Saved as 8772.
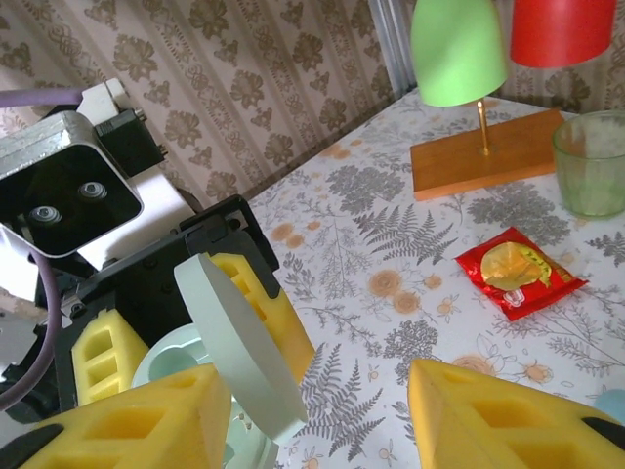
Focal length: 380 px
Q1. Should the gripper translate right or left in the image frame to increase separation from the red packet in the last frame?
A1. left

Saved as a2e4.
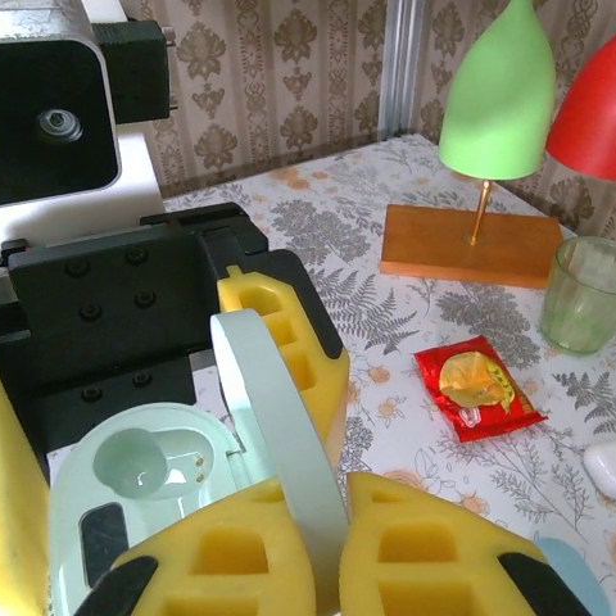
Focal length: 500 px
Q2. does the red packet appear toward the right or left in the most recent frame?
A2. right

